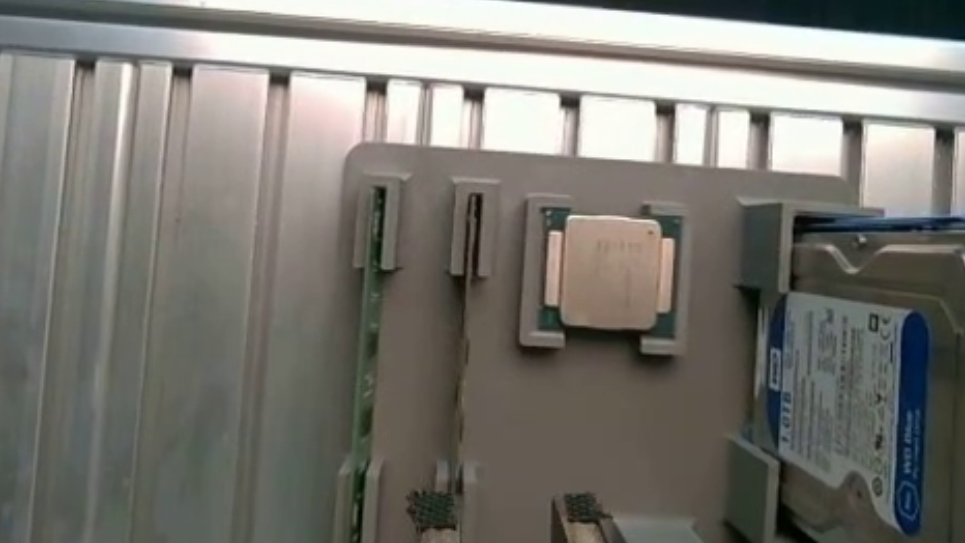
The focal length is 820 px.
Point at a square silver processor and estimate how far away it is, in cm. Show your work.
Pixel: (609, 253)
Edges: (608, 329), (613, 217)
Apparent size = √((613 − 608)² + (329 − 217)²) = 112 px
True size ≈ 4.3 cm
Depth = focal length × true size / apparent size = 820 × 4.3 / 112 = 31.5 cm
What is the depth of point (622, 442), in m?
0.324
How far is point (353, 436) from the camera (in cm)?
29.9
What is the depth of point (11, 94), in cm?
32.8
